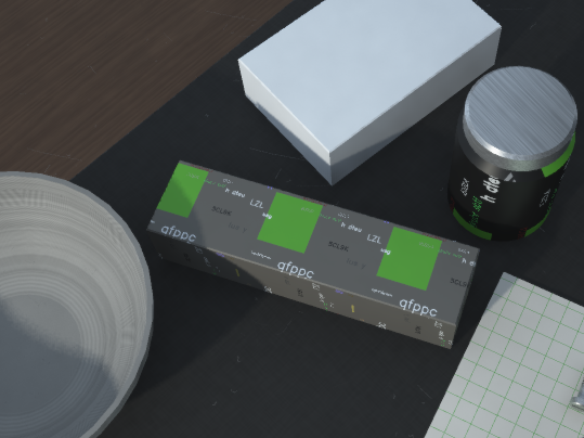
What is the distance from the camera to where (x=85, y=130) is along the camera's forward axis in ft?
5.185

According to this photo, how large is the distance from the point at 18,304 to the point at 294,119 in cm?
19.5

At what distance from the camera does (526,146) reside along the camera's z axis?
0.466m

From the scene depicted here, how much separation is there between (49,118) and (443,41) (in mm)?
1145

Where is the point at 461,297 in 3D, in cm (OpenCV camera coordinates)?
(9.1, 4.2, 49.5)

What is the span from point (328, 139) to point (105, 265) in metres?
0.148

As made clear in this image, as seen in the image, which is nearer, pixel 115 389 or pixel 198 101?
pixel 115 389

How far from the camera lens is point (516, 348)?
519mm

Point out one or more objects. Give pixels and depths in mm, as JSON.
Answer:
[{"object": "jar", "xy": [510, 152], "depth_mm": 465}, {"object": "box", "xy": [368, 64], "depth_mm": 566}]

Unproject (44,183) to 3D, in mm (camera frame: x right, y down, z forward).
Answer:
(-139, -20, 531)

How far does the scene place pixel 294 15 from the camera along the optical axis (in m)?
0.638

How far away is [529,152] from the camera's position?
0.464 metres

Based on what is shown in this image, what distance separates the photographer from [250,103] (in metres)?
0.609

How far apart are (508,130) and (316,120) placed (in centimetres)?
12.5

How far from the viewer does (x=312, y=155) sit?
1.871 ft

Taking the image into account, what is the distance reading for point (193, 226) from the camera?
0.527 meters
